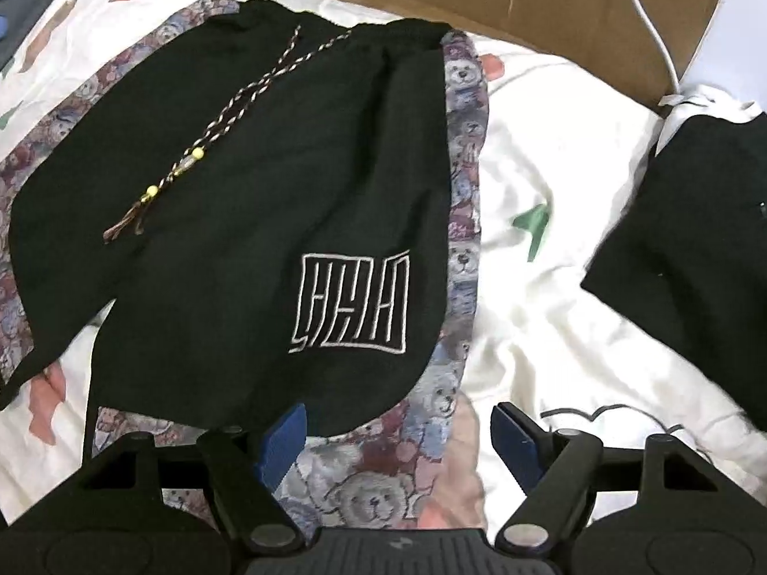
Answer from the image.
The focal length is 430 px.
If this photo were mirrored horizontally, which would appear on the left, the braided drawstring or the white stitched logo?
the white stitched logo
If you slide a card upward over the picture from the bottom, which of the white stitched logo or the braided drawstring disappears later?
the braided drawstring
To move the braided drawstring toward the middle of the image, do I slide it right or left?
right
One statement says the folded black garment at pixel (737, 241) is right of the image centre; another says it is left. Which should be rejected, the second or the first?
the second
